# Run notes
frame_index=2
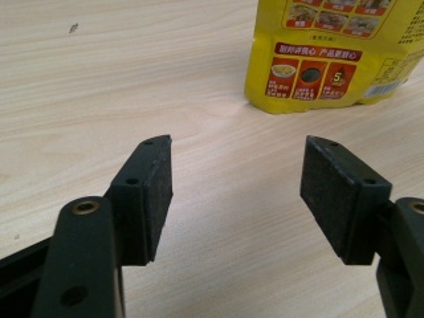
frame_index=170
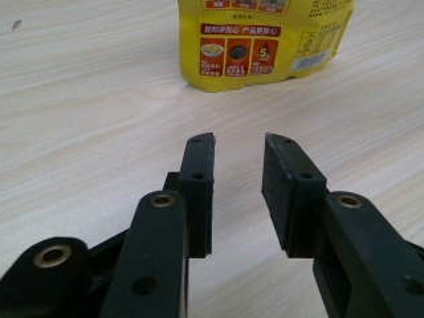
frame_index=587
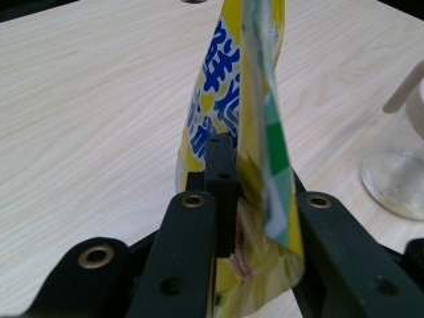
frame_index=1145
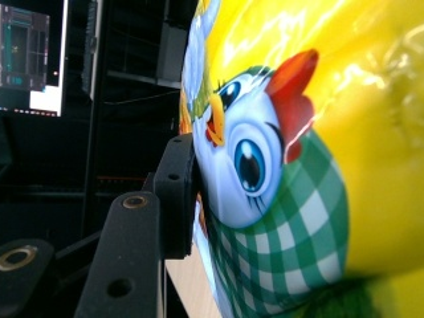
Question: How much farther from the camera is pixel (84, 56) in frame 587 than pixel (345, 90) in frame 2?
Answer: 0.155 m.

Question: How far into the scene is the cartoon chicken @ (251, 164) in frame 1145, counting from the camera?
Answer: 0.052 m.

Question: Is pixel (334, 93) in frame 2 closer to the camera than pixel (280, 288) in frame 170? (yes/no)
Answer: No.

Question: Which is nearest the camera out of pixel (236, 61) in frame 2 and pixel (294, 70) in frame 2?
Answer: Pixel (294, 70) in frame 2.

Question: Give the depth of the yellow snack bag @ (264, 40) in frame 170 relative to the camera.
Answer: 0.190 m.

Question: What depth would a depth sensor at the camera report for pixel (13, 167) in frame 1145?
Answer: 1.669 m.

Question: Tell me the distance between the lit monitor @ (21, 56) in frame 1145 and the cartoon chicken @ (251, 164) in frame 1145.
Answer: 1.991 m.

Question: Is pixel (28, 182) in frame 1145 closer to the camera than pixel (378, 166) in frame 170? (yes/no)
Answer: No.

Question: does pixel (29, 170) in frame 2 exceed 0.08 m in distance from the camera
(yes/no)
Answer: Yes.

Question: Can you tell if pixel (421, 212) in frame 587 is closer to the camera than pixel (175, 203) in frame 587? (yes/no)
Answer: No.

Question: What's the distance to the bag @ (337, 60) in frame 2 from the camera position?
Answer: 0.173 m.

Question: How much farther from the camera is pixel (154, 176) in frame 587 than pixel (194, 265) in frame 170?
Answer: 0.101 m.

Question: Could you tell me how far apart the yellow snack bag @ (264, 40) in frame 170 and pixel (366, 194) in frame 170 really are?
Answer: 0.118 m.

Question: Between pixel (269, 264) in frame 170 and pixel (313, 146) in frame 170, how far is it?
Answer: 0.087 m.

